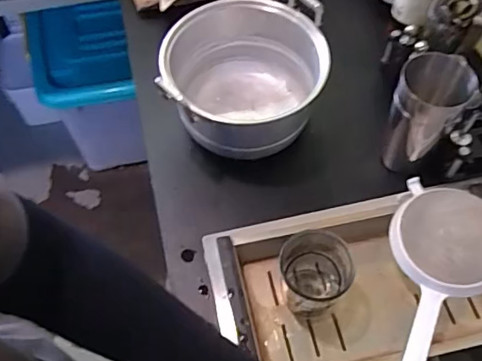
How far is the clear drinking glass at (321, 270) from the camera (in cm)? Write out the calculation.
Endpoints: (279, 265), (353, 265)
Physical size ≈ 9.5 cm
Apparent size = 353 - 279 = 74 px
Focal length ≈ 510 px
Depth = focal length × physical size / apparent size = 510 × 9.5 / 74 = 65.5 cm
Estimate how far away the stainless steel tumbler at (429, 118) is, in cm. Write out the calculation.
Endpoints: (466, 60), (381, 160)
Physical size ≈ 17.2 cm
Apparent size = √((466 - 381)² + (160 - 60)²) = 131 px
Depth = focal length × physical size / apparent size = 510 × 17.2 / 131 = 67.0 cm
